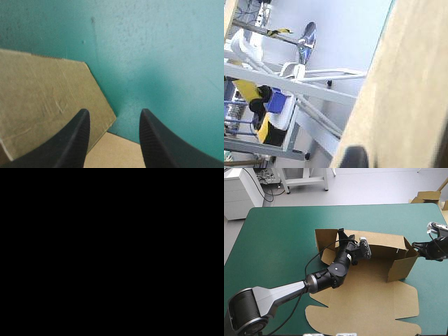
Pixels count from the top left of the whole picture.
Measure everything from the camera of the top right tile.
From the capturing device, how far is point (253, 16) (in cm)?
549.8

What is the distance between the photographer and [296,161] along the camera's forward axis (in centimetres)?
337.3

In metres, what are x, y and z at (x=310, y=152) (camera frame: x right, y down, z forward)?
(-0.195, 0.536, 3.174)

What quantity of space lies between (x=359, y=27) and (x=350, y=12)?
263 millimetres

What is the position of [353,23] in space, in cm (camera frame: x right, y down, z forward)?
(13.6, -47.0, 311.4)

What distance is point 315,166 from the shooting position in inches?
118.52

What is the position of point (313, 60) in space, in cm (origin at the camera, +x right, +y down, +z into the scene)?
(-19.9, -21.3, 363.8)

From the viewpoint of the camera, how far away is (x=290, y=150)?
3305 millimetres

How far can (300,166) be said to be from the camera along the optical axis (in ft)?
10.81

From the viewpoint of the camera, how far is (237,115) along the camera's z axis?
15.432ft

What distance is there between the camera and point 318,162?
2998 millimetres

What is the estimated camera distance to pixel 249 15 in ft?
17.96

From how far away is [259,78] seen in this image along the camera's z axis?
188.0cm
